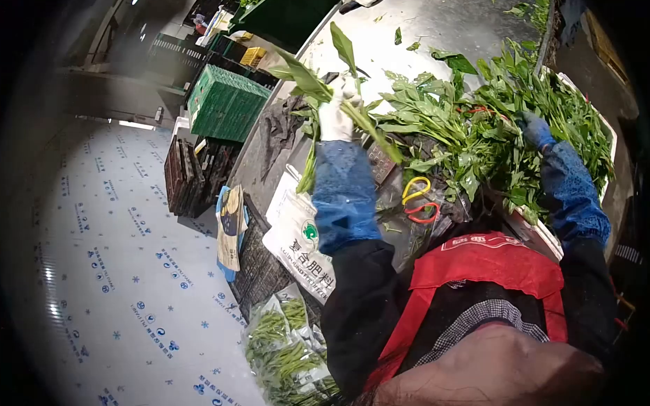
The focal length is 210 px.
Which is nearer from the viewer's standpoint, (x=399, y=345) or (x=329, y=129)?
(x=399, y=345)

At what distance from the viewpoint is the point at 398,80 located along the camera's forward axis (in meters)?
0.679

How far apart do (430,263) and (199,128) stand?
150.9 cm

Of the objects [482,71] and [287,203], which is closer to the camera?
[482,71]

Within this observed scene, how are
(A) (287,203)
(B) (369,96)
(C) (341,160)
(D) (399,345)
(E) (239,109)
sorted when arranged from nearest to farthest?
(D) (399,345) → (C) (341,160) → (B) (369,96) → (A) (287,203) → (E) (239,109)

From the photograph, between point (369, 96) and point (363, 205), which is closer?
point (363, 205)

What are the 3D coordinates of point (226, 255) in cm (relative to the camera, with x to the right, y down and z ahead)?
(-65.1, 35.1, 128.9)

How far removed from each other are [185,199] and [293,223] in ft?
3.674

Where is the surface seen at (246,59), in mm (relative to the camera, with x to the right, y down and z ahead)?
(-1335, -2462, 2887)

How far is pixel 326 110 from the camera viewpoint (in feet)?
1.346

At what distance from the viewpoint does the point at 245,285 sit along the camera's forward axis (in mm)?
1163

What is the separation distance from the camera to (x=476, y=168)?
1.605 ft

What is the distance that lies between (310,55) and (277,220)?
0.912m

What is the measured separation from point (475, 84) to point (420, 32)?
1.135ft

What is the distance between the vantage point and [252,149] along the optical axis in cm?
123.8

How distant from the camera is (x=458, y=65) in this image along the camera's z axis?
537 mm

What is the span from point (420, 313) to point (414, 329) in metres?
0.021

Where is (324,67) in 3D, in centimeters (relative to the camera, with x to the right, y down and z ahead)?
(-0.3, -67.1, 90.4)

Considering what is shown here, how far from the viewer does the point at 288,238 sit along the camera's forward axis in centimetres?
97.2

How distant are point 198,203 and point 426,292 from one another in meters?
1.873

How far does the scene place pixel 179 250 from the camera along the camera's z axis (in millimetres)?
1375

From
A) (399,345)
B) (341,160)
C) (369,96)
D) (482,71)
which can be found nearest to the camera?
(399,345)

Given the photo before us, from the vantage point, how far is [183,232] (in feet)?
5.054
